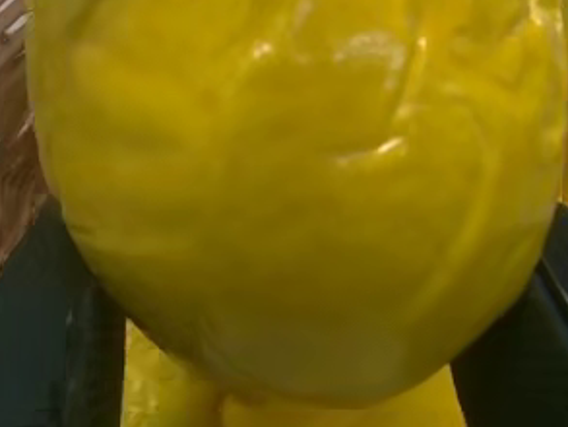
**How far does pixel 206,354 lie from the point of view of this shot? A rough figure will do.**
7 cm

**dist pixel 51,330 to pixel 8,197? A rough figure will do.**
18 cm

**Check whether the distance from the camera to pixel 433,214 exceeds 10 cm. (yes/no)**
no

**At what distance from the camera does pixel 359,146 appear? A rough figure will do.**
6 cm

**Pixel 510,154 or pixel 8,197: which one is farther away from the camera?**
pixel 8,197

**Would pixel 386,261 be more than 2.5 cm from the camera in this shot? (yes/no)**
yes

**the depth at pixel 51,330? A rough figure will do.**
6 cm

